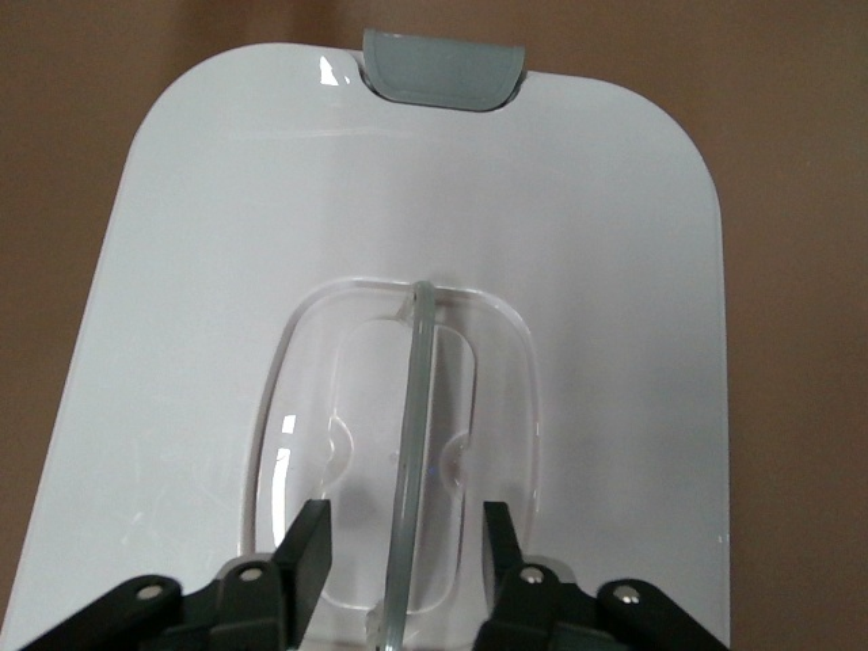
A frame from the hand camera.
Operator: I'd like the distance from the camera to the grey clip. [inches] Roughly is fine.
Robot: 8
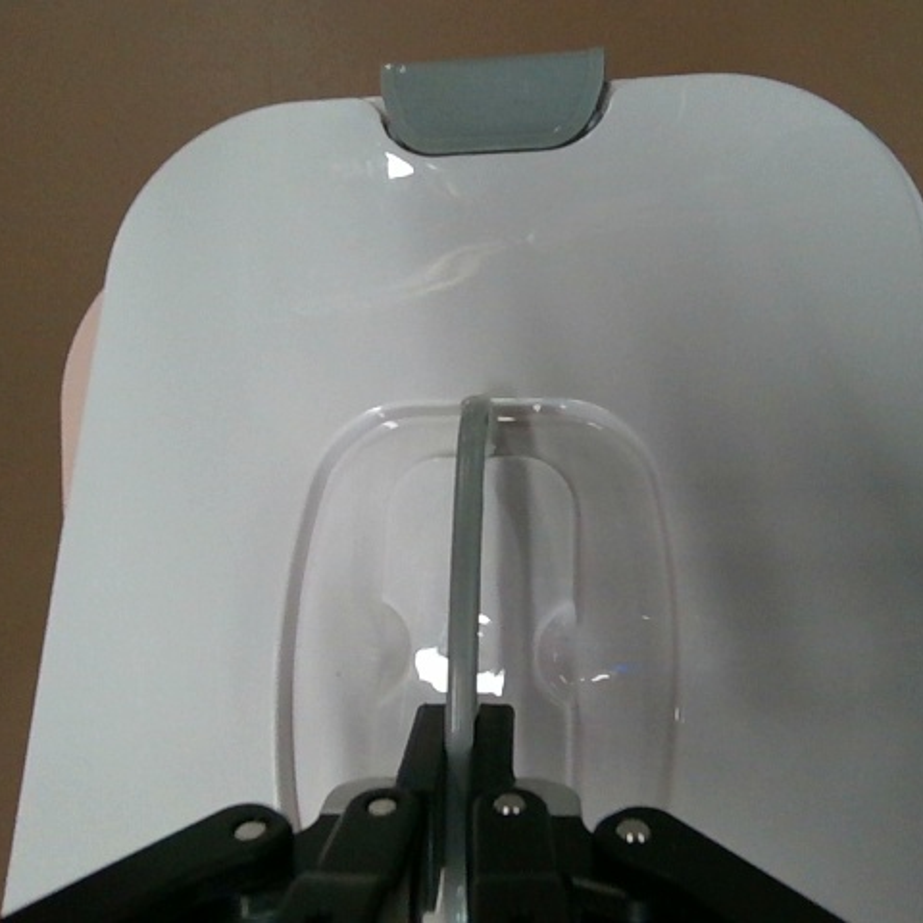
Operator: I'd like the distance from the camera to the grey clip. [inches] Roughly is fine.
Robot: 8
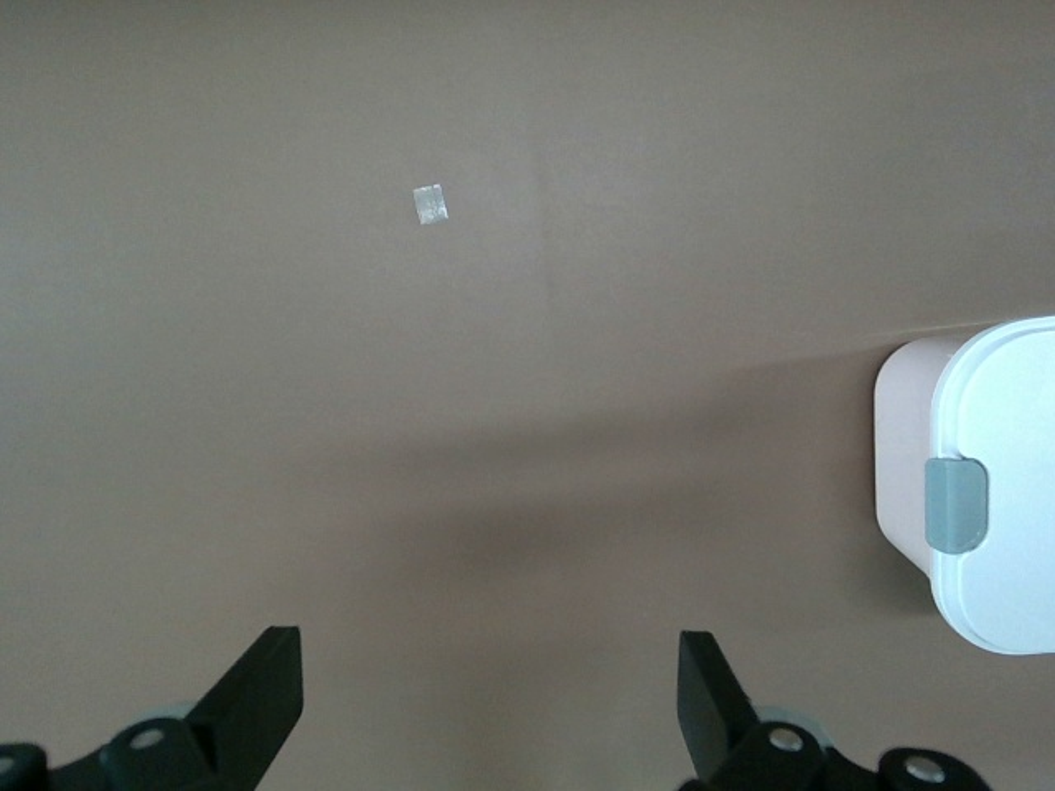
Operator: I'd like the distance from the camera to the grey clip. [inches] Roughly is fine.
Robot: 16
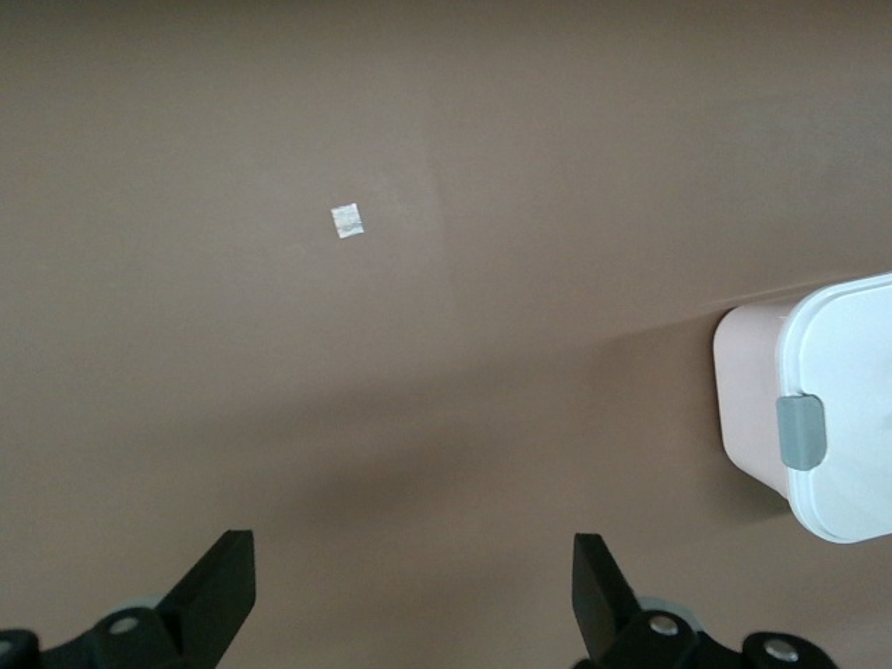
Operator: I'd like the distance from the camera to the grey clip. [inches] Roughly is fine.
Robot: 18
